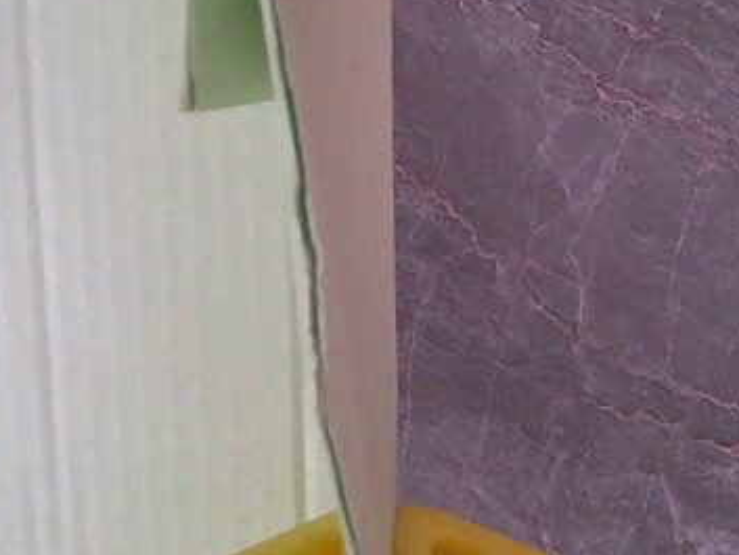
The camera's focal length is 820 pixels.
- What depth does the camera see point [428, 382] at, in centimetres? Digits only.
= 16.9
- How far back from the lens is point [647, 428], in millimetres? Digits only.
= 182
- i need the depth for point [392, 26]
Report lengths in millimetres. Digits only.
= 178
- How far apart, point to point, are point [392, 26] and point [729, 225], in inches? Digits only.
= 3.7
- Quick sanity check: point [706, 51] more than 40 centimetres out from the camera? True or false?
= False.
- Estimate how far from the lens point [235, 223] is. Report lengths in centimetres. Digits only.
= 15.2
